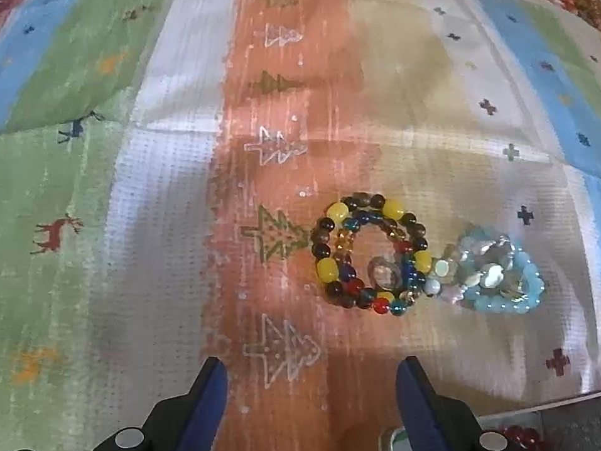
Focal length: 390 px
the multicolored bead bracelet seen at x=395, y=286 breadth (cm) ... 8
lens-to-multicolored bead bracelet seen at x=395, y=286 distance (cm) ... 23
